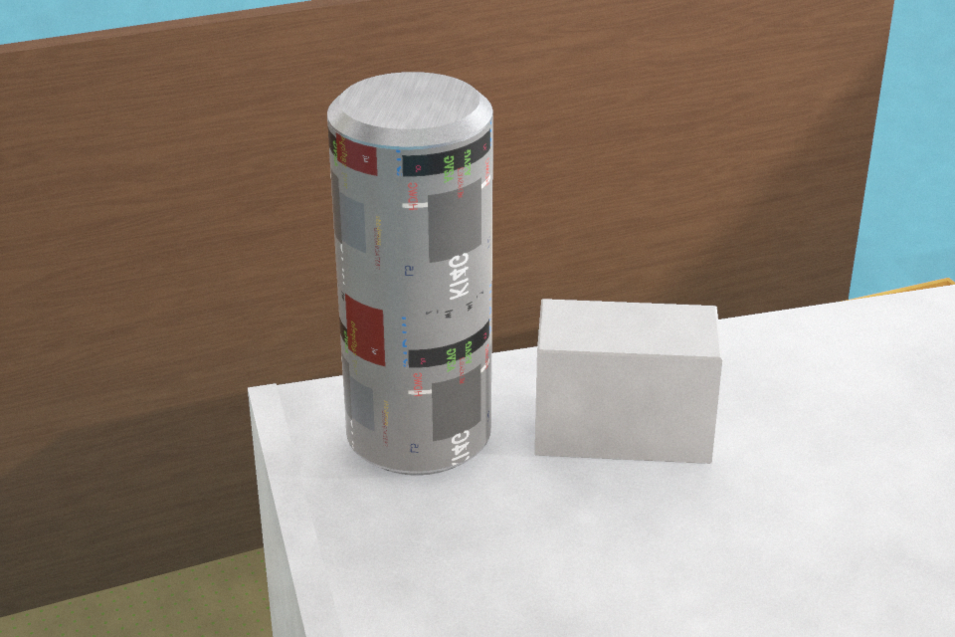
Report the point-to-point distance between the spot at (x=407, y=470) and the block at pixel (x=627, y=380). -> 3.3 in
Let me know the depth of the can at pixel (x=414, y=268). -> 18.7 in
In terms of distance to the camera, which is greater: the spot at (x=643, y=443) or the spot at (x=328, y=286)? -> the spot at (x=328, y=286)
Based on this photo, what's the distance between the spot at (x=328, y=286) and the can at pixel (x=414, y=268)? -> 36.7 in
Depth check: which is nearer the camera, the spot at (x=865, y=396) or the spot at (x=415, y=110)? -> the spot at (x=415, y=110)
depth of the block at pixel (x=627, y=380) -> 20.2 in
